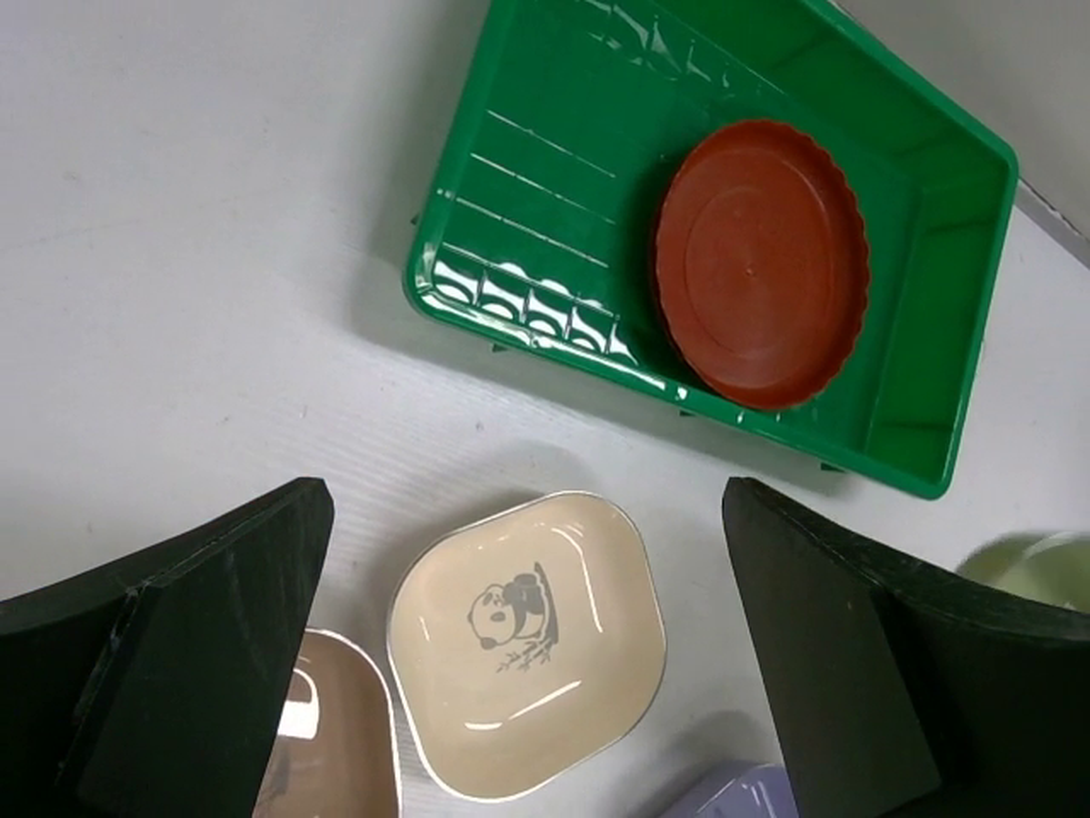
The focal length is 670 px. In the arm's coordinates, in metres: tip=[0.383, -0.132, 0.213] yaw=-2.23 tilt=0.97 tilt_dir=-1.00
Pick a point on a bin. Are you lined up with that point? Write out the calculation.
Bin: pixel (562, 154)
Spot straight below the gripper: (364, 453)
Gap right in the picture ≈ 0.106 m
Gap up in the picture ≈ 0.162 m
Picture right, in the arm's axes = (cos(yaw), sin(yaw)) = (cos(-2.23), sin(-2.23)) = (-0.612, -0.790)
Picture up, in the arm's axes = (-sin(yaw), cos(yaw)) = (0.790, -0.612)
Move = gap right × picture right + gap up × picture up = 0.106 × (-0.612, -0.790) + 0.162 × (0.790, -0.612) = (0.063, -0.183) m
Target = tip + move = (0.383, -0.132) + (0.063, -0.183) = (0.446, -0.315) m
Length of the move = √(0.063² + (-0.183)²) = 0.194 m
Lined up (within 0.02 m)? 0.194 ≥ 0.02, so no
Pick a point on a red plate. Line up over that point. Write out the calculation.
Red plate: pixel (758, 256)
Spot straight below the gripper: (364, 453)
Gap right in the picture ≈ 0.242 m
Gap up in the picture ≈ 0.118 m
Picture right, in the arm's axes = (cos(yaw), sin(yaw)) = (cos(-2.23), sin(-2.23)) = (-0.612, -0.790)
Picture up, in the arm's axes = (-sin(yaw), cos(yaw)) = (0.790, -0.612)
Move = gap right × picture right + gap up × picture up = 0.242 × (-0.612, -0.790) + 0.118 × (0.790, -0.612) = (-0.055, -0.263) m
Target = tip + move = (0.383, -0.132) + (-0.055, -0.263) = (0.328, -0.395) m
Length of the move = √((-0.055)² + (-0.263)²) = 0.269 m
Lined up already (within 0.02 m)? 0.269 ≥ 0.02, so no
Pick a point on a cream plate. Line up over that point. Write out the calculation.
Cream plate: pixel (528, 639)
Spot straight below the gripper: (364, 453)
Gap right in the picture ≈ 0.088 m
Gap up in the picture ≈ -0.106 m
Picture right, in the arm's axes = (cos(yaw), sin(yaw)) = (cos(-2.23), sin(-2.23)) = (-0.612, -0.790)
Picture up, in the arm's axes = (-sin(yaw), cos(yaw)) = (0.790, -0.612)
Move = gap right × picture right + gap up × picture up = 0.088 × (-0.612, -0.790) + (-0.106) × (0.790, -0.612) = (-0.138, -0.005) m
Target = tip + move = (0.383, -0.132) + (-0.138, -0.005) = (0.245, -0.137) m
Length of the move = √((-0.138)² + (-0.005)²) = 0.138 m
Lined up already (within 0.02 m)? 0.138 ≥ 0.02, so no
